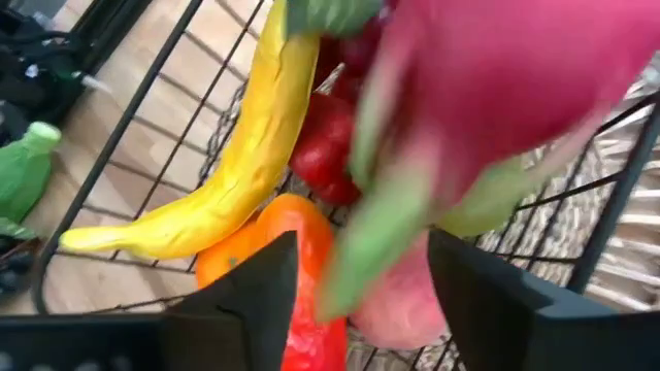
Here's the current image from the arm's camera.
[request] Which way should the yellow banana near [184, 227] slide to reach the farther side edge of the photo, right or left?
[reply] Right.
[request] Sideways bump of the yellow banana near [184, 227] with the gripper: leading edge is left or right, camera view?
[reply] Left.
